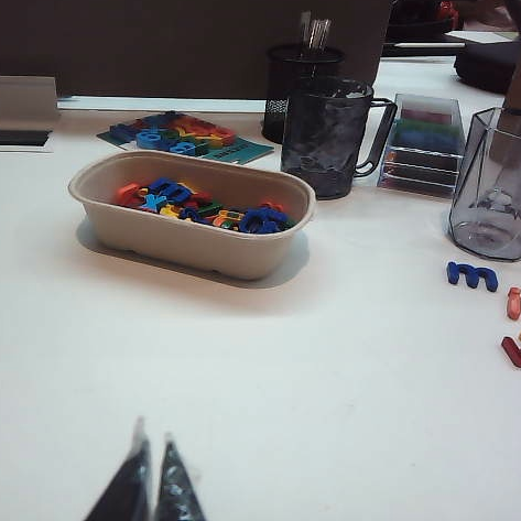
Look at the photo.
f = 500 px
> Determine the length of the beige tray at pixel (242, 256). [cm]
roughly 16.9 centimetres
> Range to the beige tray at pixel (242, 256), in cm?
roughly 34.7 centimetres
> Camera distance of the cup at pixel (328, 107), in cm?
roughly 44.0 centimetres
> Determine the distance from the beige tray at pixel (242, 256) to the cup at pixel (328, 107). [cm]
roughly 18.0 centimetres
